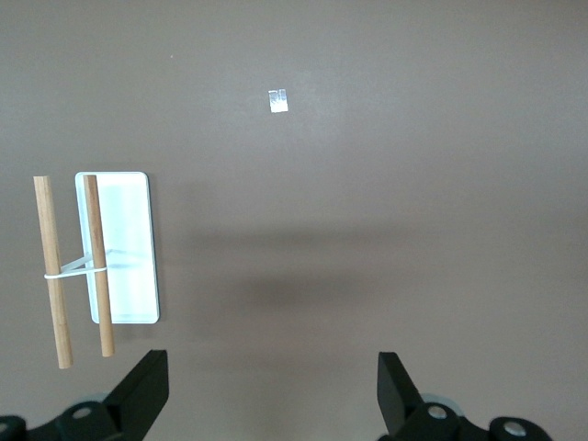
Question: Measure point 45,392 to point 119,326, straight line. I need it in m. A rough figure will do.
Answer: 0.18m.

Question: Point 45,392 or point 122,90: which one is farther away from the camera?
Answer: Point 45,392.

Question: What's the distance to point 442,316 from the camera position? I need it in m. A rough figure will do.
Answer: 0.56m.

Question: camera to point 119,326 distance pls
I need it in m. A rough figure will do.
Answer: 0.56m.

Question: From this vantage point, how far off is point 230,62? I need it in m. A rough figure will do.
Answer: 0.49m.

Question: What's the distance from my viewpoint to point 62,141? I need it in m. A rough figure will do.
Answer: 0.51m.

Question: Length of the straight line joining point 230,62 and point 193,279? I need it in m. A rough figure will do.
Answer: 0.32m.

